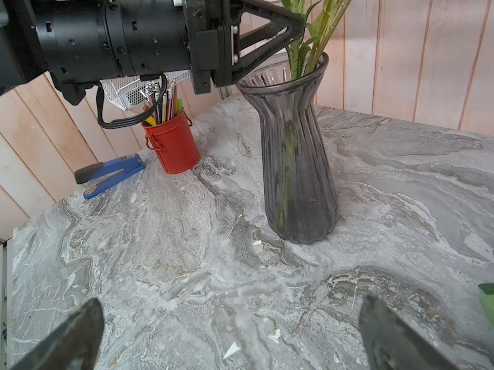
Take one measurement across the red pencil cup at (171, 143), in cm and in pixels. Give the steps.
True size ≈ 11.2 cm
Opposite edges: (165, 122), (180, 172)
Size in the image = √((180 − 165)² + (172 − 122)²) = 52 px
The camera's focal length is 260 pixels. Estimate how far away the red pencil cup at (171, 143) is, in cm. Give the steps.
Depth = focal length × true size / size in the image = 260 × 11.2 / 52 = 56.0 cm
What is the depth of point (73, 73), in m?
0.199
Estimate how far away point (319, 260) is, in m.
0.333
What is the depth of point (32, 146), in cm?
63.7
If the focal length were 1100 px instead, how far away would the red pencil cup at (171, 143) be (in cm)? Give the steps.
Depth = focal length × true size / size in the image = 1100 × 11.2 / 52 = 236.9 cm
